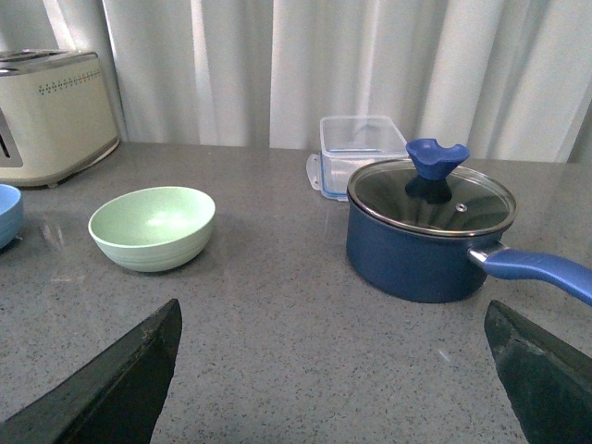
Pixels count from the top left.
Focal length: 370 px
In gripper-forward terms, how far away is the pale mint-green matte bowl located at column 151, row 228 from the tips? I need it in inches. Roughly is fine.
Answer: I'd say 13 inches.
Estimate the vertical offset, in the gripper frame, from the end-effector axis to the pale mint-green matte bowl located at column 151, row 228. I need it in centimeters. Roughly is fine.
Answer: The gripper's vertical error to the pale mint-green matte bowl located at column 151, row 228, expressed in its own frame, is 16 centimeters down.
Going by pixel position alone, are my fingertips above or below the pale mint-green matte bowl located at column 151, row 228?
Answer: The fingertips appear below the pale mint-green matte bowl located at column 151, row 228 in the image.
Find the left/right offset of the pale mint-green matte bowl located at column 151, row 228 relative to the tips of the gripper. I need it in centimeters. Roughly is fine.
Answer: 19 centimeters left to line up with the pale mint-green matte bowl located at column 151, row 228.
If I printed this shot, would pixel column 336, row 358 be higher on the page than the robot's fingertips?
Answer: No.
